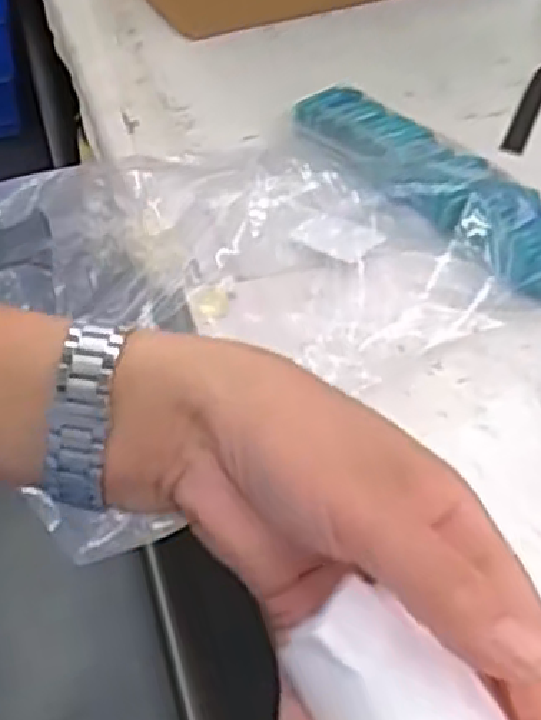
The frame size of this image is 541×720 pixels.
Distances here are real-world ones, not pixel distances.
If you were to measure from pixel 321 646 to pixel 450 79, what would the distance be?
55.1cm

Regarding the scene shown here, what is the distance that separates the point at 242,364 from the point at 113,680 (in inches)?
40.84

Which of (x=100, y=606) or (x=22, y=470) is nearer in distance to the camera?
(x=22, y=470)

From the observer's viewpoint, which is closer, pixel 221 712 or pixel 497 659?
pixel 497 659

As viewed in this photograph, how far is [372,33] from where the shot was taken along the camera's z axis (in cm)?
78.6

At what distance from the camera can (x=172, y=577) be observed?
127.9 cm

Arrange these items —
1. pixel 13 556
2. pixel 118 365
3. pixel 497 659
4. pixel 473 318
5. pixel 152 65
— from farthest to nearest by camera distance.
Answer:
1. pixel 13 556
2. pixel 152 65
3. pixel 473 318
4. pixel 118 365
5. pixel 497 659

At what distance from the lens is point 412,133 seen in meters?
0.63

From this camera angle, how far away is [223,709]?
127.7 cm

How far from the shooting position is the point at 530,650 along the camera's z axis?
29.0 cm

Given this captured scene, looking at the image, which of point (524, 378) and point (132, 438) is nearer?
point (132, 438)

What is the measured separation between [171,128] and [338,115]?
12.1 cm

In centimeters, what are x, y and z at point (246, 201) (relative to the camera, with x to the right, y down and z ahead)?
(-1.1, -7.9, 46.9)

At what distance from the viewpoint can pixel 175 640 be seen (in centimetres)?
128.6

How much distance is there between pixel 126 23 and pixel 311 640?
62.0 centimetres

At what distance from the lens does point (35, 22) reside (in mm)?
1607

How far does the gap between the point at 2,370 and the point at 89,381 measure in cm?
3.4

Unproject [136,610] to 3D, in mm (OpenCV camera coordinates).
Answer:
(-175, 317, 1279)

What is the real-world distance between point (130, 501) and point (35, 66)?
152.9cm

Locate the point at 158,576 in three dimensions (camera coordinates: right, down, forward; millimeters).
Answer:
(-148, 274, 1278)

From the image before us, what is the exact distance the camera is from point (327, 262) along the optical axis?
578mm

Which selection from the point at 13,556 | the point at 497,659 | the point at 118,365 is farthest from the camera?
the point at 13,556

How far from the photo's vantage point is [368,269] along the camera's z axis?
583 millimetres
